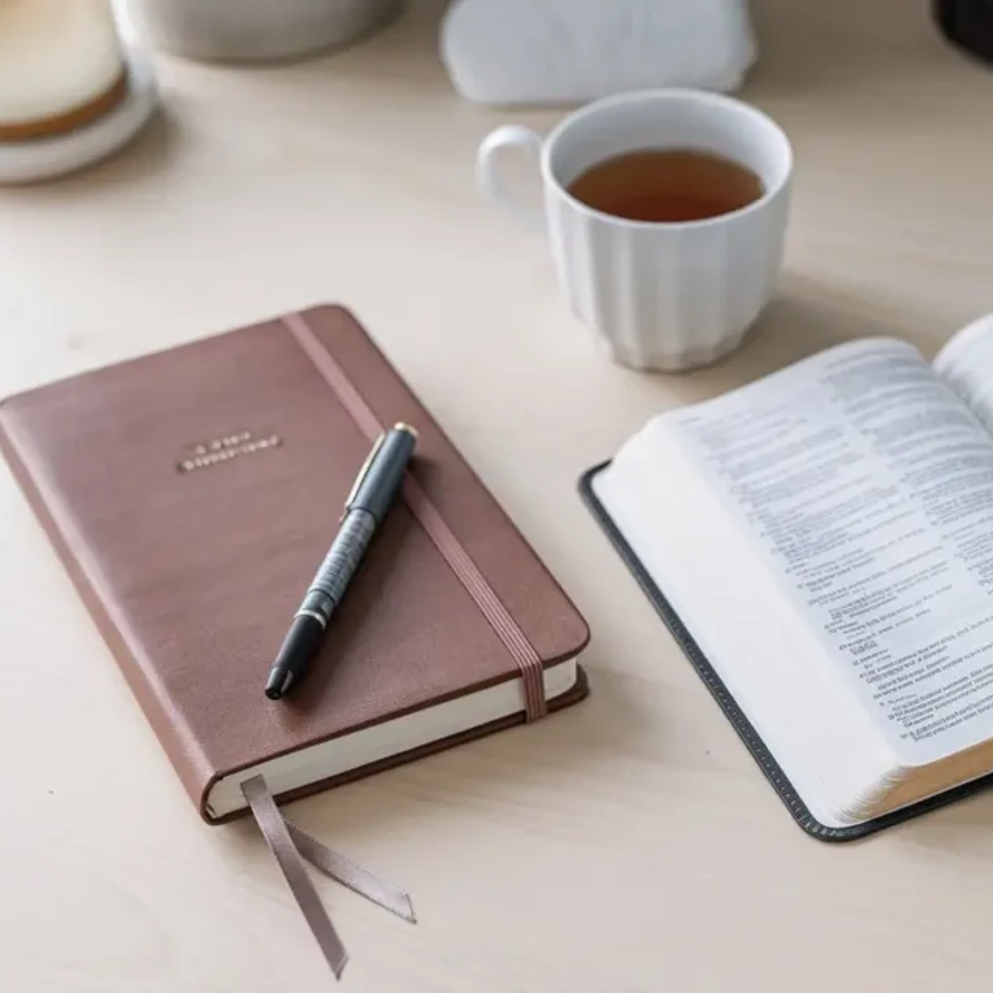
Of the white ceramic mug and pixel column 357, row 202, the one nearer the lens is the white ceramic mug.
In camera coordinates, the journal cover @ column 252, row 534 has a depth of thirty-four inches.
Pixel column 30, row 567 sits thirty-five inches from the camera.
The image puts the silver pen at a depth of thirty-three inches.
